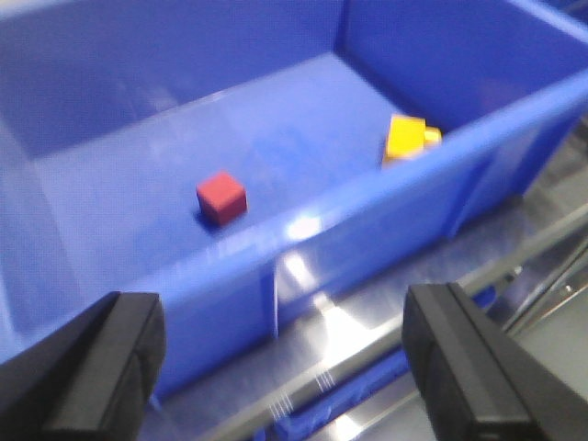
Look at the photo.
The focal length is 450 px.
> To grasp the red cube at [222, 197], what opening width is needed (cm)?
4.7 centimetres
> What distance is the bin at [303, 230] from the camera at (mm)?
254 millimetres
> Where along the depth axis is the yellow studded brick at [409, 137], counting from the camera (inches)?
18.6 inches
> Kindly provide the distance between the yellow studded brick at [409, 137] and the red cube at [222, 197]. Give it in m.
0.203 metres
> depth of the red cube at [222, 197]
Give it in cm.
42.5 centimetres
